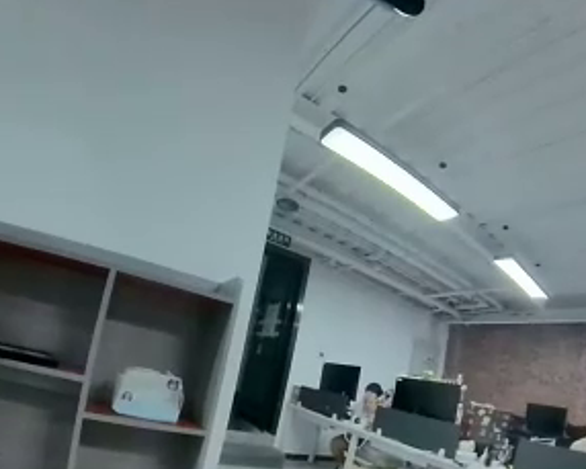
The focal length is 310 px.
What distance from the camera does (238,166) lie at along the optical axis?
83.6 cm

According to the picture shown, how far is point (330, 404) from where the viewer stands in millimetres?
2765

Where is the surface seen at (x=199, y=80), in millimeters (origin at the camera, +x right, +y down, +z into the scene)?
(-239, -442, 850)

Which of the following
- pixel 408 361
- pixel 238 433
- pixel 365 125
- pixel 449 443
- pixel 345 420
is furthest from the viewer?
pixel 408 361

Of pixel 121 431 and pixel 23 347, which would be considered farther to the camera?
pixel 121 431

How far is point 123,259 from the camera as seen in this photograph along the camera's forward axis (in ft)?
1.96

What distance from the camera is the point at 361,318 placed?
162.25 inches

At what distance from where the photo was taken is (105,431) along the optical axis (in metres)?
0.47

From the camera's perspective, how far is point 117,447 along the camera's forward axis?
466 millimetres

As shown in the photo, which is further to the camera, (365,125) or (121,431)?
(365,125)

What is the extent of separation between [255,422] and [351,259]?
237.1 cm

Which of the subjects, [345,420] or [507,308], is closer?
[345,420]

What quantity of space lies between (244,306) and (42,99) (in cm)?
71.0

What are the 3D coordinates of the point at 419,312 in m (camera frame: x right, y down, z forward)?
(2.014, 1.129, 4.779)

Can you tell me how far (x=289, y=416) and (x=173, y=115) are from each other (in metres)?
3.39

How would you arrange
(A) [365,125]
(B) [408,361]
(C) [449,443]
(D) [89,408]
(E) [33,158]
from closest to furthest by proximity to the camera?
(D) [89,408], (E) [33,158], (C) [449,443], (A) [365,125], (B) [408,361]

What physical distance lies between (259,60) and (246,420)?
364.0 cm

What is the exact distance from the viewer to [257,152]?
0.88m

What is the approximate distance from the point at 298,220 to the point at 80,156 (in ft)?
9.79

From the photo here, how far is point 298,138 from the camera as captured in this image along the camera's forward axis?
7.795 feet

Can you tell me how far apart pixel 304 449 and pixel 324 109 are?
11.390 feet

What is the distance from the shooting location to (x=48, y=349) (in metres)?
0.46

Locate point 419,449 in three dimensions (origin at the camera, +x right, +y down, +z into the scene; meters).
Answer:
(1.000, 1.460, 1.867)
